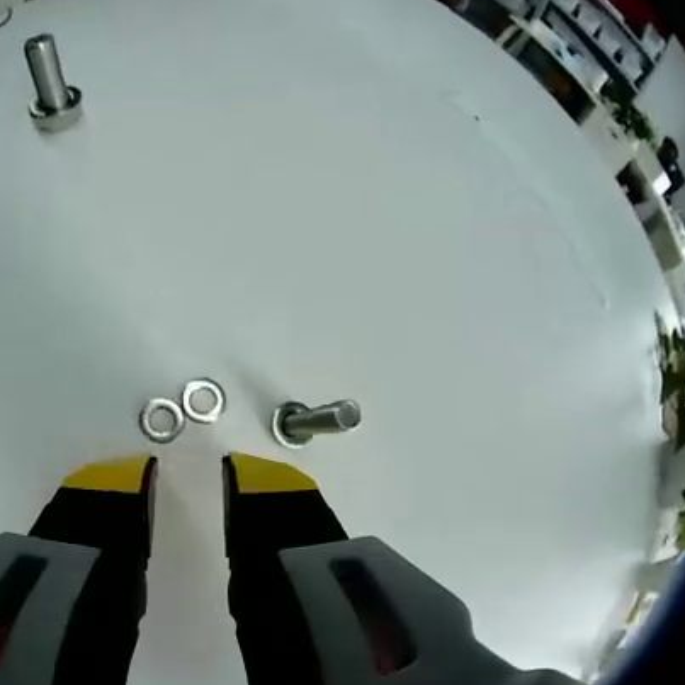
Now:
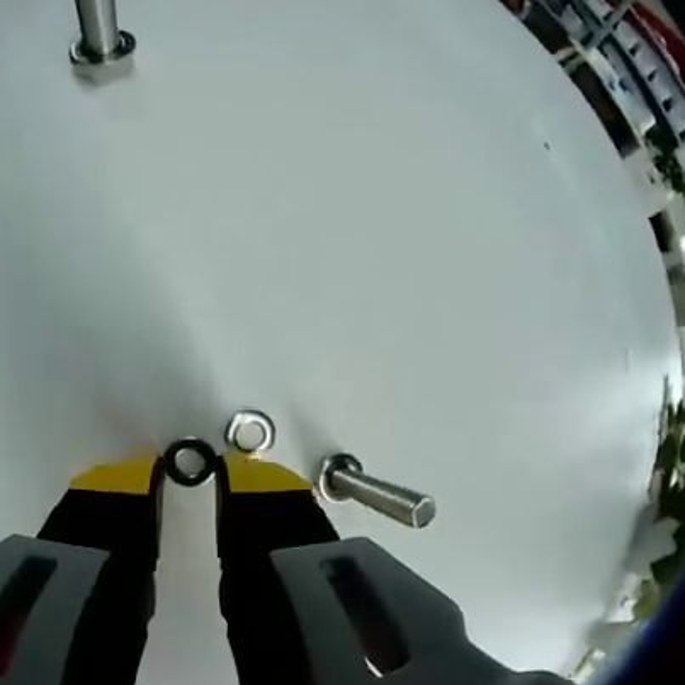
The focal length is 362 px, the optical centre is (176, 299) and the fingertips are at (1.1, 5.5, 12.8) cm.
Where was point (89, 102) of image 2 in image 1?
[48, 150]
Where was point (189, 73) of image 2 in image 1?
[130, 115]
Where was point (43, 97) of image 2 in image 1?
[10, 149]
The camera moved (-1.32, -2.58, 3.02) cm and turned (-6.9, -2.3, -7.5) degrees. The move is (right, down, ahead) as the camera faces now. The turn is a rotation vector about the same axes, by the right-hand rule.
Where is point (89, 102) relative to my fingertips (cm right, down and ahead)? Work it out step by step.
In image 1: (48, 150)
Lens distortion: too large to triangulate
Depth by eye ~ 16.4 cm
Right of the camera ~ -4.5 cm
Down from the camera ~ -10.2 cm
Offset = (right, down, depth) - fingertips = (-4.5, -10.2, 16.4) - (1.1, 5.5, 12.8) = (-5.6, -15.7, 3.6) cm
Between the fingers? no
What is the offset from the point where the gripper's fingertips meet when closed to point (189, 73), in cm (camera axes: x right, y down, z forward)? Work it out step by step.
In image 1: (130, 115)
Lens distortion: too large to triangulate
Depth by eye ~ 17.1 cm
Right of the camera ~ 0.7 cm
Down from the camera ~ -12.4 cm
Offset = (right, down, depth) - fingertips = (0.7, -12.4, 17.1) - (1.1, 5.5, 12.8) = (-0.4, -17.9, 4.3) cm
Between the fingers? no
